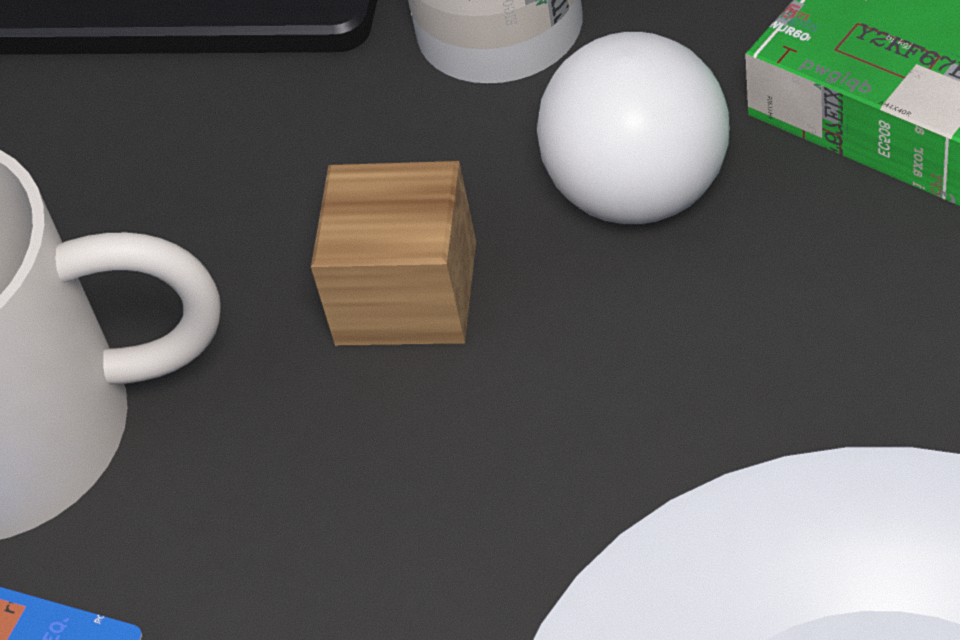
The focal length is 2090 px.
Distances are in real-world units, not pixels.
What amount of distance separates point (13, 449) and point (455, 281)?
12.8 centimetres

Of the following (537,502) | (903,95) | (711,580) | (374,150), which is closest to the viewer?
(711,580)

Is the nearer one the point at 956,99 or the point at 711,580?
the point at 711,580

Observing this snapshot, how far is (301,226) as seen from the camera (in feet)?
2.071

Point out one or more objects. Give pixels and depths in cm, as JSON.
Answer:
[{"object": "mug", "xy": [70, 350], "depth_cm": 55.3}, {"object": "ball", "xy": [633, 128], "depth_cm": 57.3}]

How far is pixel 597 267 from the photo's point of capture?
60.6cm

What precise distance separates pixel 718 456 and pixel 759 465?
0.087 feet

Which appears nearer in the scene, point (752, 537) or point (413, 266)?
point (752, 537)

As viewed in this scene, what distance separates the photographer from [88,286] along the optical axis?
2.060 ft

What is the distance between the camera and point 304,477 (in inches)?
22.58

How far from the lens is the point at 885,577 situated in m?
0.521

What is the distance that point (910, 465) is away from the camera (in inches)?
20.81

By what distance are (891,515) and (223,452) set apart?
7.26 inches

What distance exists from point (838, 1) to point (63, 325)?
247 millimetres

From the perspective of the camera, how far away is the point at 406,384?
23.18 inches

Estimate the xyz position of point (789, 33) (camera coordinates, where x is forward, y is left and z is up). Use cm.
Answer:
(61.5, -9.1, 8.4)

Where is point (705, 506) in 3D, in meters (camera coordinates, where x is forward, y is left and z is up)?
(0.530, -0.057, -0.047)

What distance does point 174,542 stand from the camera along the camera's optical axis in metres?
0.566
